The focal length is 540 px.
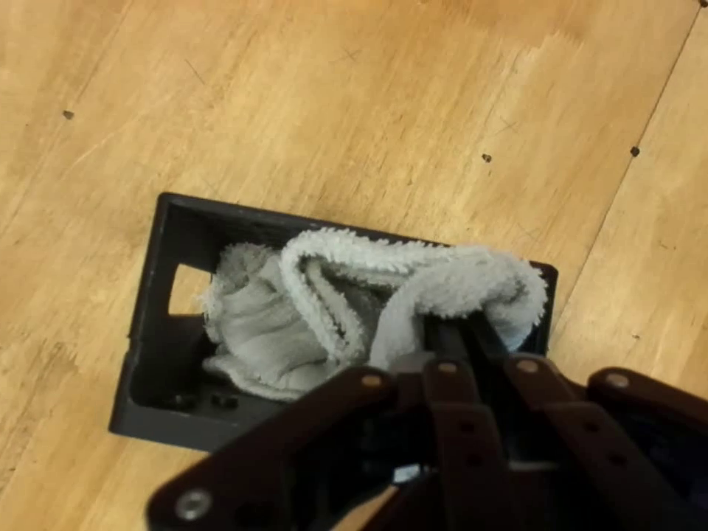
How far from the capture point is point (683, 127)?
320 millimetres

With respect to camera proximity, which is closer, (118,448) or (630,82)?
(118,448)

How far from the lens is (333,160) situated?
31.5 centimetres

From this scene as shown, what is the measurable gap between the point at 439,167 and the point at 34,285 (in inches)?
9.45

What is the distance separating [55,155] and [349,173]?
16.9 cm

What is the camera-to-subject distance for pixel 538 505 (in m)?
0.09

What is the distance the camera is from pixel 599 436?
9.4 centimetres

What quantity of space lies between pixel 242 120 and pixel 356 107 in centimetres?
6.7

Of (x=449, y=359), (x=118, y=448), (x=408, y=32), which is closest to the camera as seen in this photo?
(x=449, y=359)

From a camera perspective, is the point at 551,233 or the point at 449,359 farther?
the point at 551,233

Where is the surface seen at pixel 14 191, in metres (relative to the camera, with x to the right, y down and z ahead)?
(-0.193, -0.042, 0.310)

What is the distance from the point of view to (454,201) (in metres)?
0.31

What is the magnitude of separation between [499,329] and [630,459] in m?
0.08

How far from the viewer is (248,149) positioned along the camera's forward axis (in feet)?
1.03

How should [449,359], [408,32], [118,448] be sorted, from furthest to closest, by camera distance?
[408,32]
[118,448]
[449,359]

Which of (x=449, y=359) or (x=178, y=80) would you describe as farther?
(x=178, y=80)

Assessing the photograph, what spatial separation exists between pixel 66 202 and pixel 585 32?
32.0 centimetres

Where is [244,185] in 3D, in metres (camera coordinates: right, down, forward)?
(-0.063, -0.046, 0.313)

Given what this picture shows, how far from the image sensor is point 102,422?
30.1cm

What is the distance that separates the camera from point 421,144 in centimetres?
31.7

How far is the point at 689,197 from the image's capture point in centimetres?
31.7

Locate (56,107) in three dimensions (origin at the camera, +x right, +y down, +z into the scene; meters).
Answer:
(-0.172, -0.091, 0.314)

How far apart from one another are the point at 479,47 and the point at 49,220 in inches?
10.60
